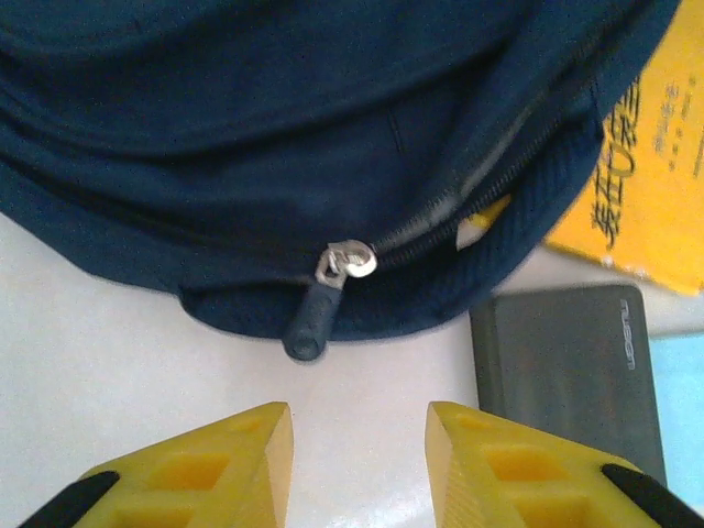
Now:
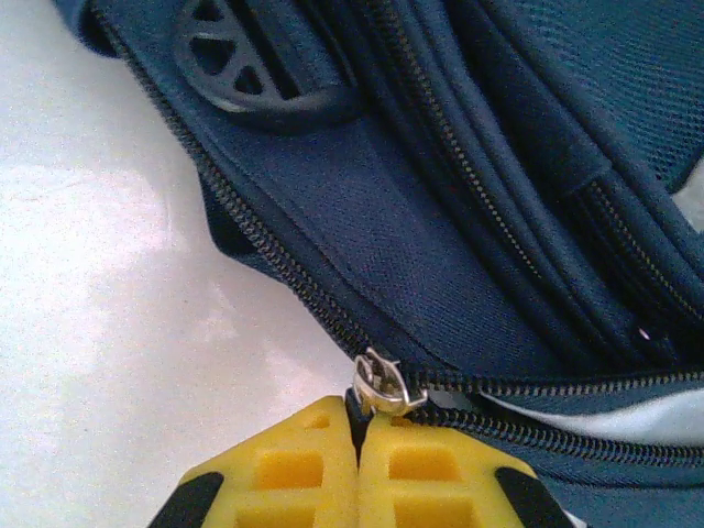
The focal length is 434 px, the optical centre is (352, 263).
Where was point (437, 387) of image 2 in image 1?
moved
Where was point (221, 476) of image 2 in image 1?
on the gripper
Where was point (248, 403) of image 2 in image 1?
[68, 445]
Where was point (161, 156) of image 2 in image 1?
out of view
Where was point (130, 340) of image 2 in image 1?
out of view
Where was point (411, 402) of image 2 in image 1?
moved
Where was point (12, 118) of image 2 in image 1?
out of view
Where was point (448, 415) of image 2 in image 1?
on the gripper
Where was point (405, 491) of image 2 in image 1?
on the gripper
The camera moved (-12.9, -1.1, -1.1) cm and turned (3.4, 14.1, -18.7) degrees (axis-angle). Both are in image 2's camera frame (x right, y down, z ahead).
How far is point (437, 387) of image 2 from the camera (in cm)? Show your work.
Same point in image 1: it moved, so can't triangulate
Depth by eye: about 7.7 cm
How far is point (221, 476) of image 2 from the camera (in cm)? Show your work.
Same point in image 1: it moves with the camera, so can't triangulate
Depth by eye: about 6.3 cm
